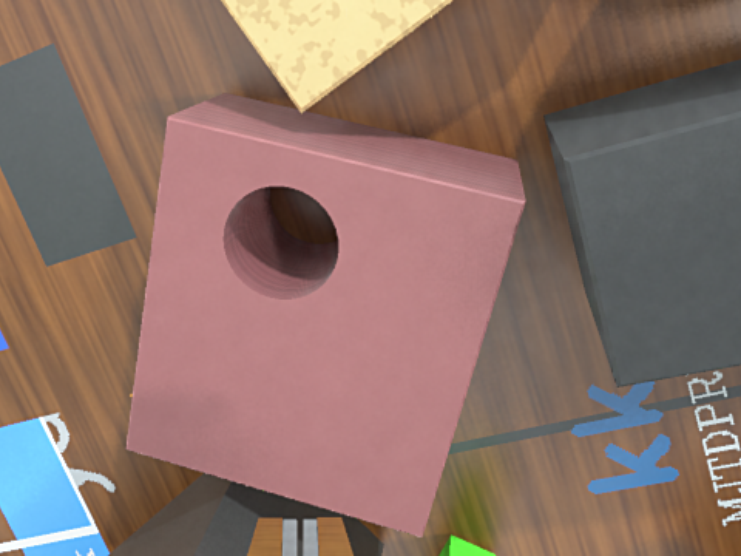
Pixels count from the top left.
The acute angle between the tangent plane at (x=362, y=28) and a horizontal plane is 0°.
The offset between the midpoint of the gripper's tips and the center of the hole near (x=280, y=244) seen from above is 36 mm.
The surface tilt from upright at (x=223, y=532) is 0°.
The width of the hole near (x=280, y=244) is 25 mm.
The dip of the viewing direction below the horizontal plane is 69°.
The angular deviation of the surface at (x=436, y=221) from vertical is 90°.
